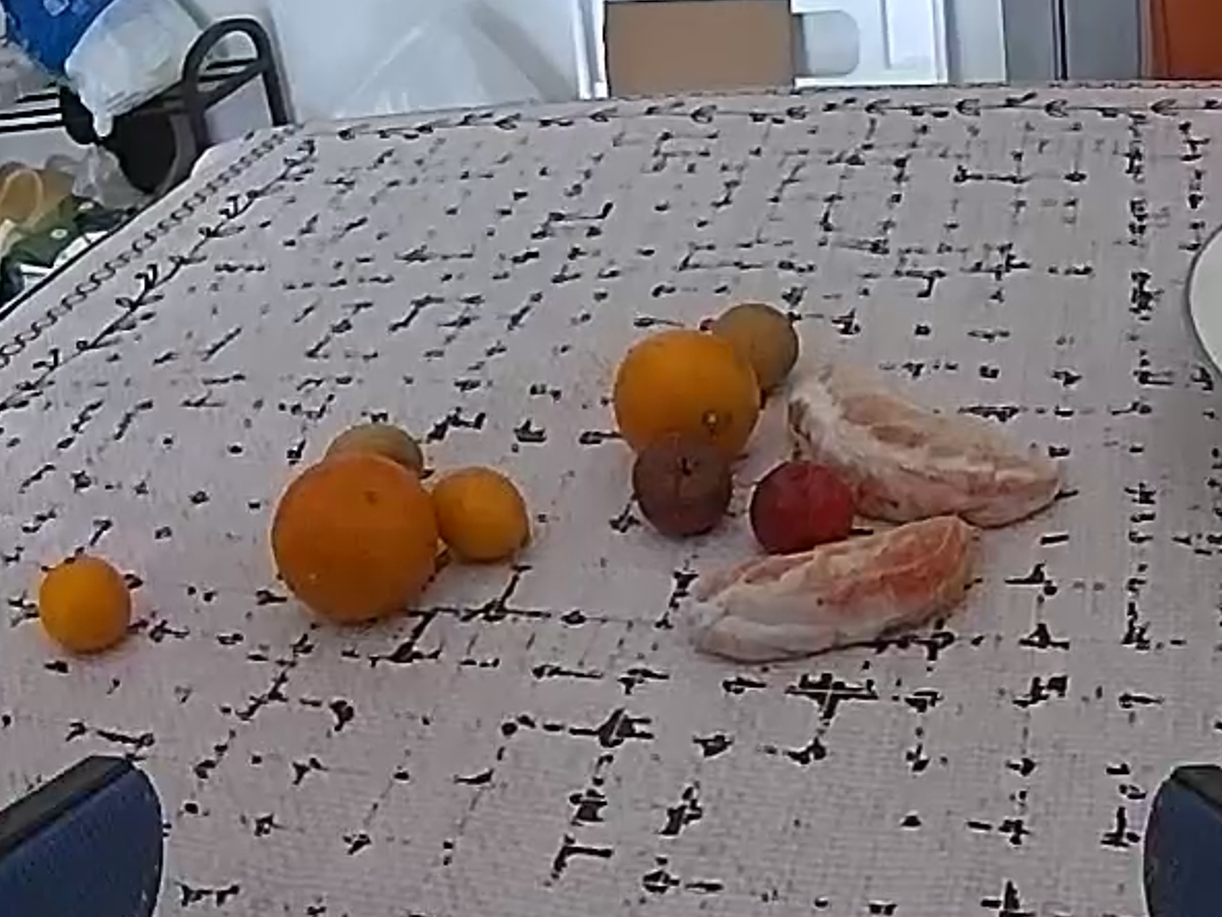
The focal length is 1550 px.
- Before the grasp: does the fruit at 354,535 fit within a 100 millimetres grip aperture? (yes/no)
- Yes.
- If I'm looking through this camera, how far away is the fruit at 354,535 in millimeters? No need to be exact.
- Its depth is about 370 millimetres.
